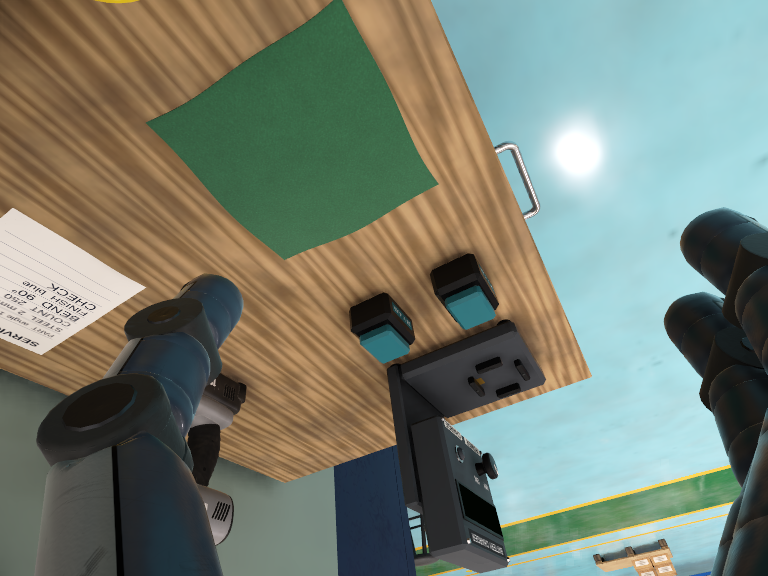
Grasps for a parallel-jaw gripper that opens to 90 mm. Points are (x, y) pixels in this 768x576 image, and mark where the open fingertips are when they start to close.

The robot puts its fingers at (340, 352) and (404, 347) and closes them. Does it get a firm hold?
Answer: No

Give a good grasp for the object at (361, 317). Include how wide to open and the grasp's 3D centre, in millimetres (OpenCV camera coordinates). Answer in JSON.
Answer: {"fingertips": [[346, 328], [414, 323]], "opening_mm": 90, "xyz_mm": [-4, 50, 600]}

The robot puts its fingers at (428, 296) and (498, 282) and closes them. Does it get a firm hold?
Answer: Yes

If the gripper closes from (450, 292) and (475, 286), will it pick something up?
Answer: No

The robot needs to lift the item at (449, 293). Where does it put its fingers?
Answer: [[435, 305], [496, 279]]

